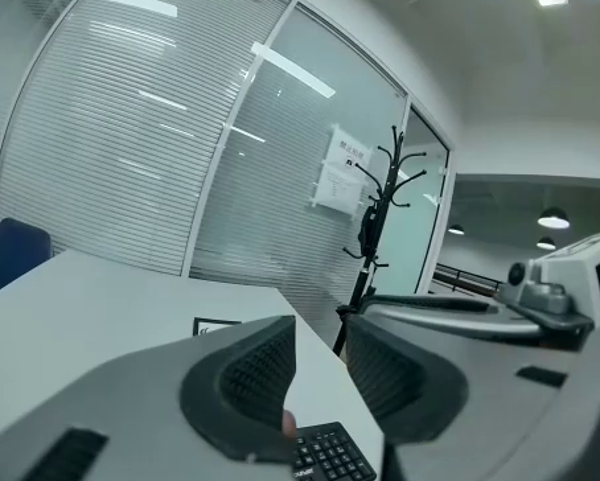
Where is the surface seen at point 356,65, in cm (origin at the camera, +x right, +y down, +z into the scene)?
(34.6, -113.4, 95.2)

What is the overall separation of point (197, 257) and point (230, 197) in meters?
0.309

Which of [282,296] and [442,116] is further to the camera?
[442,116]

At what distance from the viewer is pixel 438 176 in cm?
168.6

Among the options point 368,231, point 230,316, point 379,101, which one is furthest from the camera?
point 379,101

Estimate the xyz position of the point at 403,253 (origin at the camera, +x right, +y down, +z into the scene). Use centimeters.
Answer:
(93.2, 13.1, 164.5)

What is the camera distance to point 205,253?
2.867 ft

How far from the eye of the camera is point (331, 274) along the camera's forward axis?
3.952ft

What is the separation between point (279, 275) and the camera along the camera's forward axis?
1058 millimetres

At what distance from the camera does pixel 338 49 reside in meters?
0.880

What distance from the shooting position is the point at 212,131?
75.2 centimetres

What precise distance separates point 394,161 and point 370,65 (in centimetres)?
81.2

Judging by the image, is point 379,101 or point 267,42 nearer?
point 267,42

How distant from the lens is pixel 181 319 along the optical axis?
0.551 m

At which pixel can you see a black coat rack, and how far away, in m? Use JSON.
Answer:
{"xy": [389, 193], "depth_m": 0.902}

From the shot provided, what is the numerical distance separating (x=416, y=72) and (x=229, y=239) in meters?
2.039

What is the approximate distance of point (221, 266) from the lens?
0.916 metres

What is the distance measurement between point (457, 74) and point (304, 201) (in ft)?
8.896
